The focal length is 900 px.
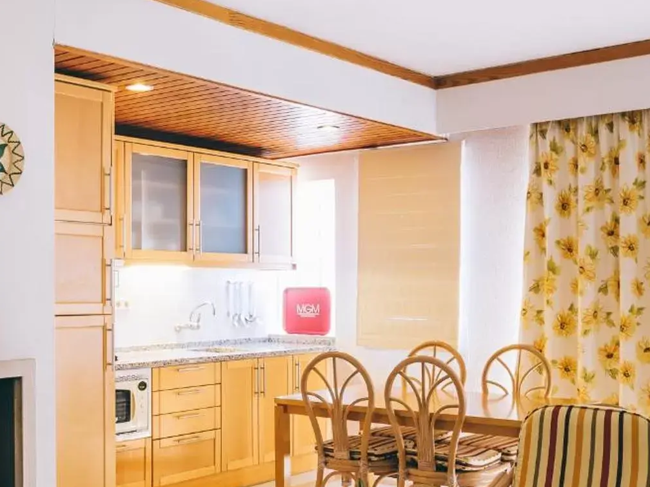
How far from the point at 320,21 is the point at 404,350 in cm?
243

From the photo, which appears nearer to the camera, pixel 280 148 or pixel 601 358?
pixel 601 358

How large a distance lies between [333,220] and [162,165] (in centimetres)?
176

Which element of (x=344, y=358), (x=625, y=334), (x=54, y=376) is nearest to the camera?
(x=54, y=376)

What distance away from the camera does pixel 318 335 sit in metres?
6.52

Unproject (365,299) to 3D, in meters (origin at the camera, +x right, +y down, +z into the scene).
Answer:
(0.27, 0.39, 6.25)

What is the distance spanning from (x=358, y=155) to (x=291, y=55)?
1811mm

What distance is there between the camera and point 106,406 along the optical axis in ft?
12.9

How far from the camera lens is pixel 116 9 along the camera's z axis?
3670 mm

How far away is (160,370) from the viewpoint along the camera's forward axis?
488 cm

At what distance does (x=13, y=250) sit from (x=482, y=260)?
3.34 metres

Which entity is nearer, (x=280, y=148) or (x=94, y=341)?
(x=94, y=341)

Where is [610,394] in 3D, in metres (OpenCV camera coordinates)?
(1.57, 0.85, 5.19)

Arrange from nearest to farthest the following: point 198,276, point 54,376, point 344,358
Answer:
point 54,376, point 344,358, point 198,276

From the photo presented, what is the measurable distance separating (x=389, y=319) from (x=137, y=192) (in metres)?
1.94

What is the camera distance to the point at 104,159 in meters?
3.94

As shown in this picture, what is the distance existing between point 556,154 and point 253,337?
242 centimetres

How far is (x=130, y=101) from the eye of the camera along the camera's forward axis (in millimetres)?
4534

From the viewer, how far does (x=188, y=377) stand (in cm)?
509

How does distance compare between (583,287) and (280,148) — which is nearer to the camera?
(583,287)

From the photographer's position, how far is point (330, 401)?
15.2 feet

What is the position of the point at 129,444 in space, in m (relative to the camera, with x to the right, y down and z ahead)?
(-1.05, 1.08, 4.69)

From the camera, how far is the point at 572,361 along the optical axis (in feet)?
17.4
